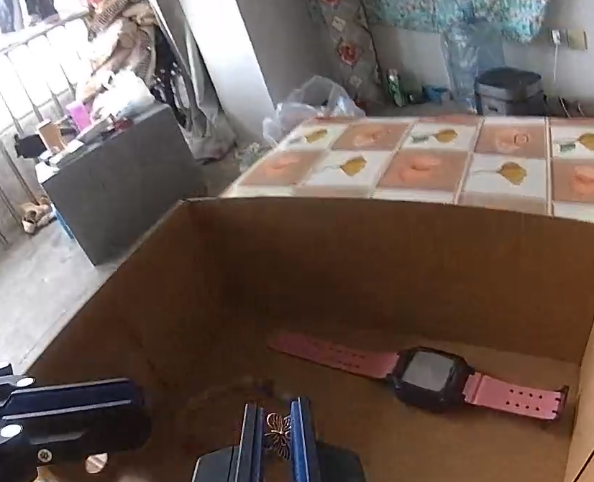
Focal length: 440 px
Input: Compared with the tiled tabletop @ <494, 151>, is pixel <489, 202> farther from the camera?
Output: nope
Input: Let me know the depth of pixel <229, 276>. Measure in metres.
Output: 0.370 metres
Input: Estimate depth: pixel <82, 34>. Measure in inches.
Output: 92.3 inches
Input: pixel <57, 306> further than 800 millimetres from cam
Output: yep
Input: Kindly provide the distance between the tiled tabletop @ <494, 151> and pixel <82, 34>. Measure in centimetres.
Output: 270.5 centimetres
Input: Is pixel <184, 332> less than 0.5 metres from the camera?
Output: yep
